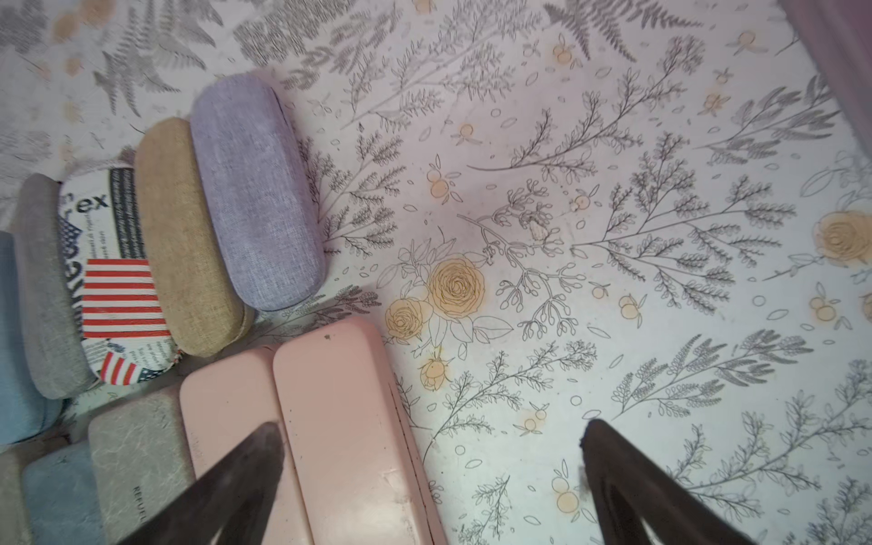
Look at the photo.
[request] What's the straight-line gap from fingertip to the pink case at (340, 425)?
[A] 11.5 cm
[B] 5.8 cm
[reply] A
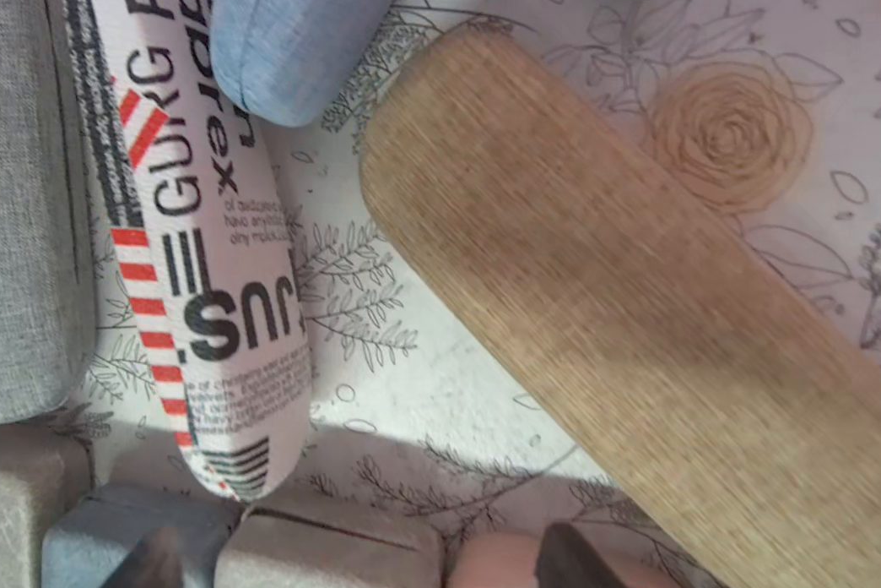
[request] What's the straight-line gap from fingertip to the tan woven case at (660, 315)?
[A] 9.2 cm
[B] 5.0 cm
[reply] A
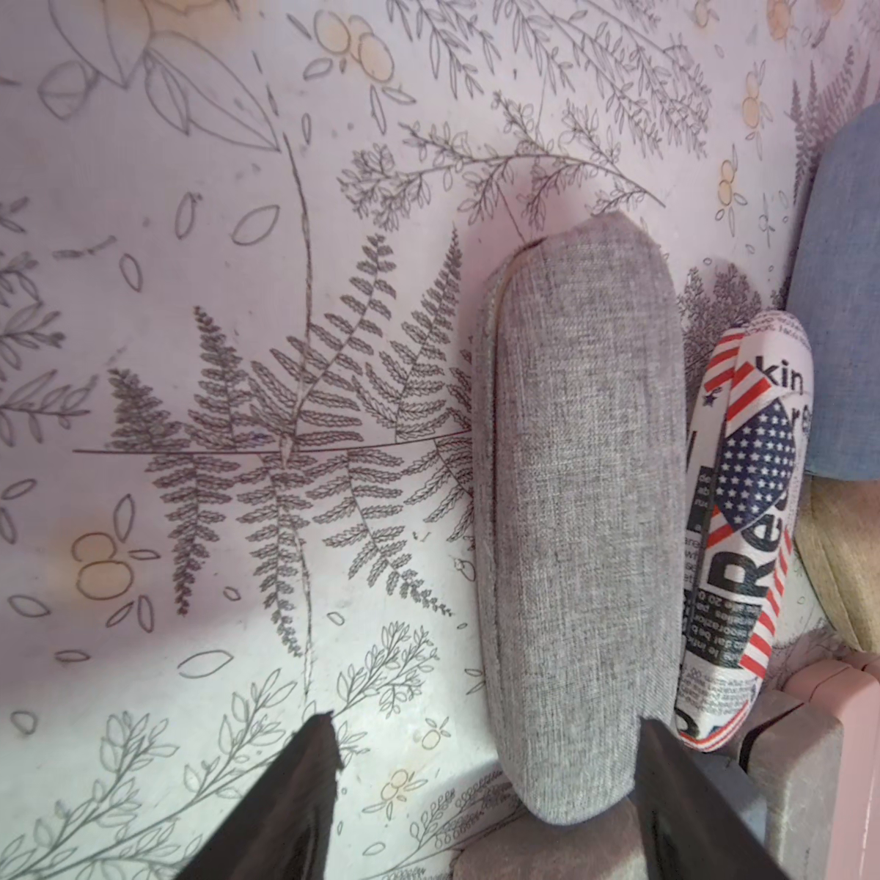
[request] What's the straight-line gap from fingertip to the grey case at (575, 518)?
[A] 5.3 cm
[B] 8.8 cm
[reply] A
